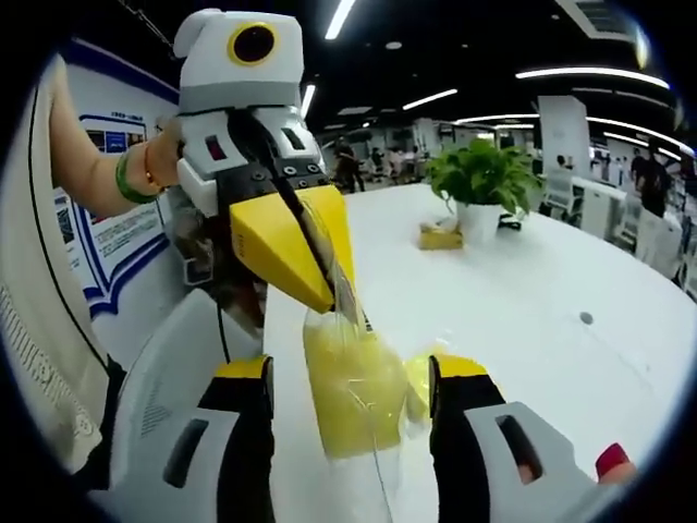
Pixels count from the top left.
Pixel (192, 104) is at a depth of 8.4 centimetres.
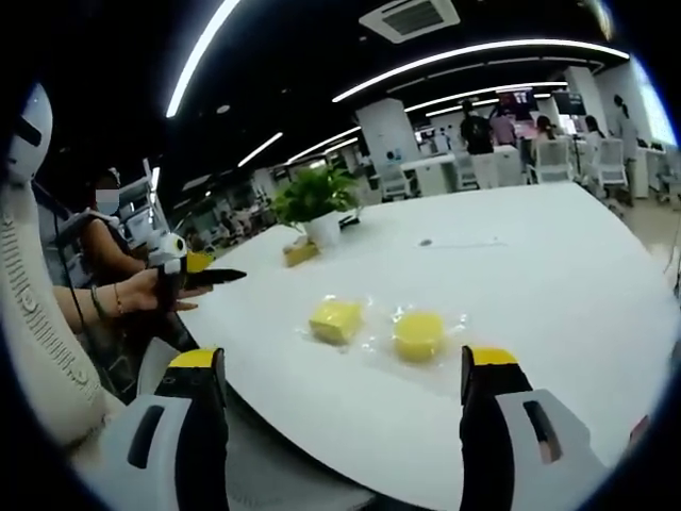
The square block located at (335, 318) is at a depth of 40.1 centimetres.
